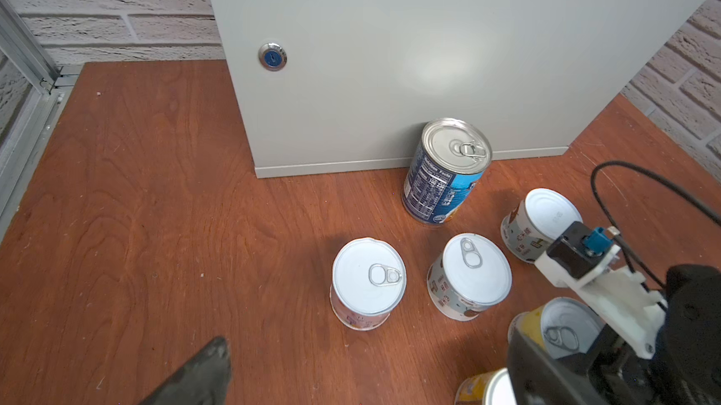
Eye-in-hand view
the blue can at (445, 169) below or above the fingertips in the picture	above
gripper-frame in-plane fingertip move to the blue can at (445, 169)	8.8 centimetres to the right, then 3.5 centimetres down
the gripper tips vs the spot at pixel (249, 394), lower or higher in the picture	higher
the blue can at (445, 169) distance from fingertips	24.4 centimetres
